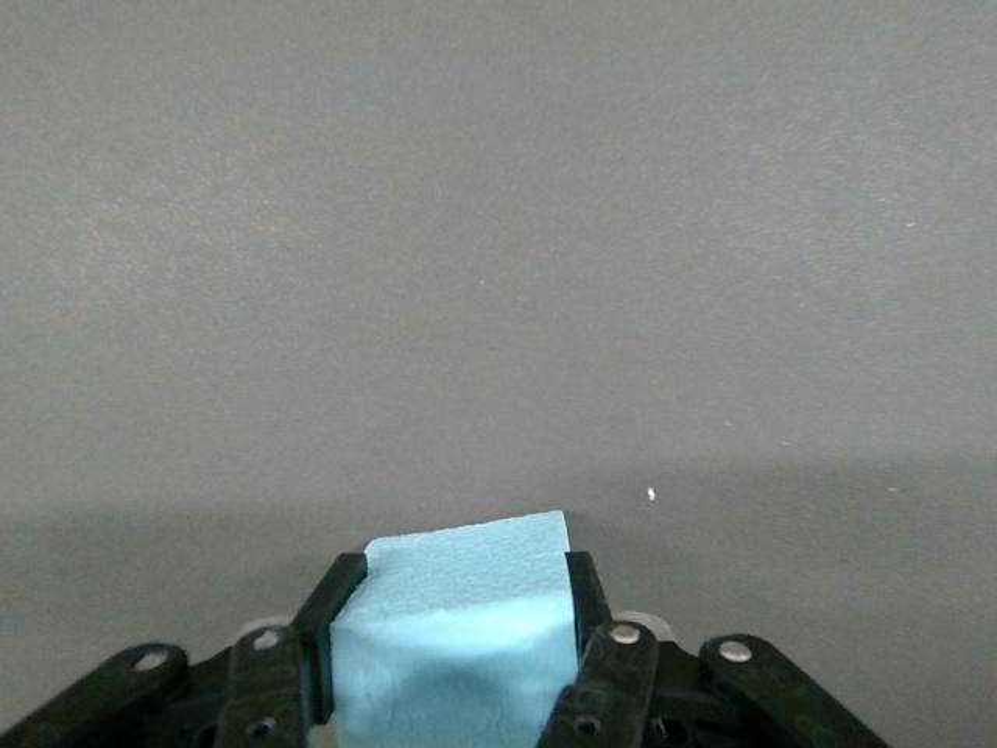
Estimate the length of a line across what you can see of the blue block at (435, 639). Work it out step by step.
True size: about 5.1 cm
Edges: (331, 650), (576, 626)
Size in pixels = sqrt((576 - 331)^2 + (650 - 626)^2) = 246 px
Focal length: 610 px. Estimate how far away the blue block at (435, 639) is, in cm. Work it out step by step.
Depth = focal length * true size / size in pixels = 610 * 5.1 / 246 = 12.6 cm
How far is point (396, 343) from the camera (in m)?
0.176
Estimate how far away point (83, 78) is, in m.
0.174
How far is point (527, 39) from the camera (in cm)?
17.3
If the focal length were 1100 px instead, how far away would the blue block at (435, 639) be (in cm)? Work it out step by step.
Depth = focal length * true size / size in pixels = 1100 * 5.1 / 246 = 22.8 cm
